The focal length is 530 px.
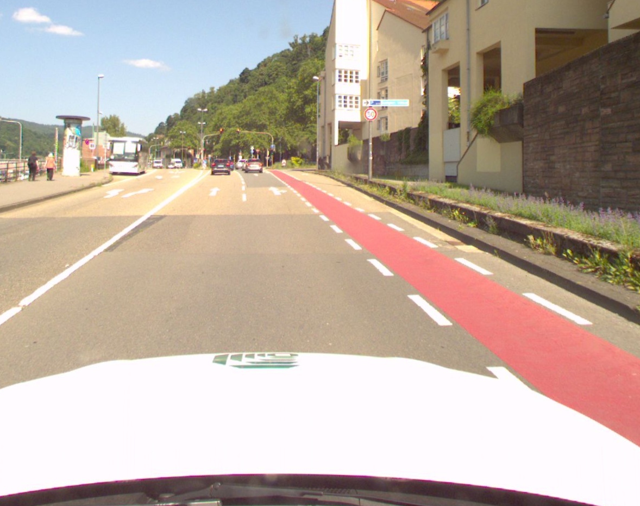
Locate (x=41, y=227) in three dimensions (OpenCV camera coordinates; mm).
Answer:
(-6411, -523, 11420)

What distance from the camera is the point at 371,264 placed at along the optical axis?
764 centimetres

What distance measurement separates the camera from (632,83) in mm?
11437

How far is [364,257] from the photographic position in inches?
318

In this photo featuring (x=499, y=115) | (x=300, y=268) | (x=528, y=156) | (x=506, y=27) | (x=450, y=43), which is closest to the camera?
(x=300, y=268)

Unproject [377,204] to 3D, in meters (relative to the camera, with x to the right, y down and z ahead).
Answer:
(1.73, -1.58, 16.97)

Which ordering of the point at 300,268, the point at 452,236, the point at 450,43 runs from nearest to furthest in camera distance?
the point at 300,268
the point at 452,236
the point at 450,43

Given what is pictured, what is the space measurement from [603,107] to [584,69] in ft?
4.58

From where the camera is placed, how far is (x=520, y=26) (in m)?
19.8

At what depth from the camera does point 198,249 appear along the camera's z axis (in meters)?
8.61

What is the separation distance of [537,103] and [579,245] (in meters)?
10.7

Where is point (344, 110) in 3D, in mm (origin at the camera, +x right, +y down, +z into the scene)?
(2364, -14785, 54738)

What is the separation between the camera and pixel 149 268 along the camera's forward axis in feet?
23.3

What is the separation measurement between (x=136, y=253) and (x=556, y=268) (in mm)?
5850

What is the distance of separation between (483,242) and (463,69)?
18.3m

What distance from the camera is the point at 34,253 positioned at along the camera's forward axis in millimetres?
8353

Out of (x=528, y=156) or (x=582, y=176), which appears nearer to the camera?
(x=582, y=176)

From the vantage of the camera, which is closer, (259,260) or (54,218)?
(259,260)

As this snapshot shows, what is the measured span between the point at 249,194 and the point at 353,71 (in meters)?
37.9

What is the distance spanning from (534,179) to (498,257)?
991 centimetres

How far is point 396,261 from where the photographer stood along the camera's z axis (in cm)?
798

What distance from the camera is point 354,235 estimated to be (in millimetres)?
10424

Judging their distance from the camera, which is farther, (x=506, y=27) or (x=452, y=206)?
(x=506, y=27)
